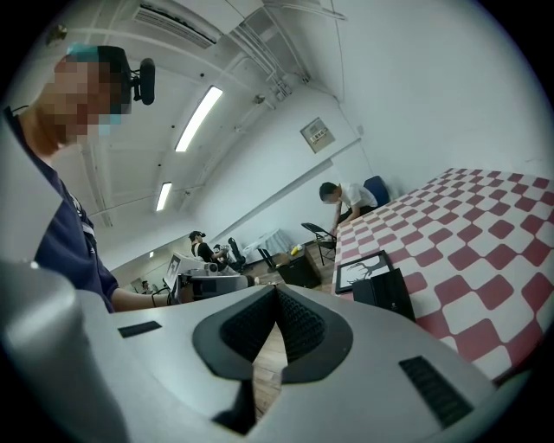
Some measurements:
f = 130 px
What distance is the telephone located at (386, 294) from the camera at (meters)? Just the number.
0.20
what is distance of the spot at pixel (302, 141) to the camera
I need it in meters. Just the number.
2.27
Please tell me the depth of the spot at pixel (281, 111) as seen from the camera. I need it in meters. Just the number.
2.20
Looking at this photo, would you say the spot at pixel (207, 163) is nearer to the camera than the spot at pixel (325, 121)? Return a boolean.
False
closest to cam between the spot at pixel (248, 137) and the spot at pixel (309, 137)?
spot at pixel (309, 137)
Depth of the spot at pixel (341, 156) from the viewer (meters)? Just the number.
2.06
